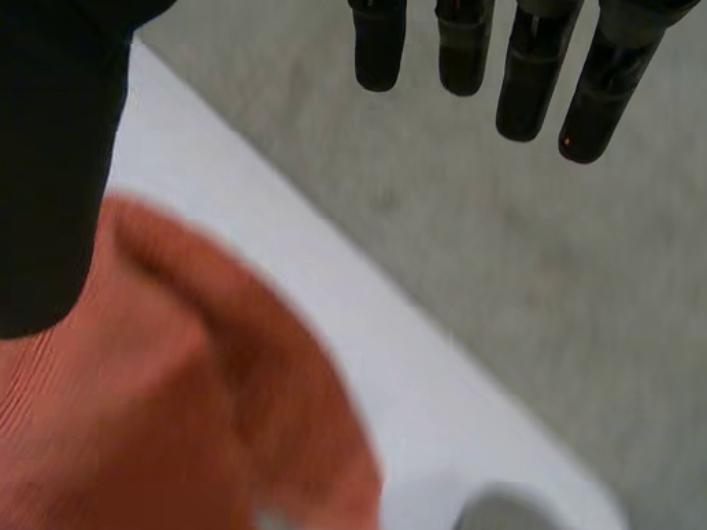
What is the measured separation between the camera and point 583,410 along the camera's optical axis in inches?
24.09

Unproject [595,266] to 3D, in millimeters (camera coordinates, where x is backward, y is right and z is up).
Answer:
(-582, 262, -1)

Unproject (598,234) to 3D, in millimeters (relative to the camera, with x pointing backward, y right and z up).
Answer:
(-575, 262, 32)

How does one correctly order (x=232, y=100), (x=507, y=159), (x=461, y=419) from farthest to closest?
(x=232, y=100) → (x=507, y=159) → (x=461, y=419)

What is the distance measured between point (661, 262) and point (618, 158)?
0.117 metres

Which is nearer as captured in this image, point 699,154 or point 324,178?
point 699,154

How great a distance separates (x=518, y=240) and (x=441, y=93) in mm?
185

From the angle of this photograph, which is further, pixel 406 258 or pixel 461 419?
pixel 406 258

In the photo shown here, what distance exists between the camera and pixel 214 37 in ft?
2.292

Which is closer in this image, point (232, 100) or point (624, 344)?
point (624, 344)

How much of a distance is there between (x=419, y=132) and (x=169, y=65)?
14.15 inches

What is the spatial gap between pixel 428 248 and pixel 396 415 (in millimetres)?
260

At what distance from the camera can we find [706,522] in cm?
58.4

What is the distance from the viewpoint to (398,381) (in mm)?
479

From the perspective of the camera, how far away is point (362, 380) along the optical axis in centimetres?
44.3

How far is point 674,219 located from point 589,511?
0.310 metres

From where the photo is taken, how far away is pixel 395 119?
634 millimetres

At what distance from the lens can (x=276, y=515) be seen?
28.3cm

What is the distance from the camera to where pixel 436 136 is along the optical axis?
61.9 cm

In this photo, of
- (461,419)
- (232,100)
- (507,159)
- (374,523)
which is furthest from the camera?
(232,100)

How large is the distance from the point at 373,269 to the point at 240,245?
8.58 inches

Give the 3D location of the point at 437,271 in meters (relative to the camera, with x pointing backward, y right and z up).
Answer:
(-0.646, 0.101, -0.008)

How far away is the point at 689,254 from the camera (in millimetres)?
546
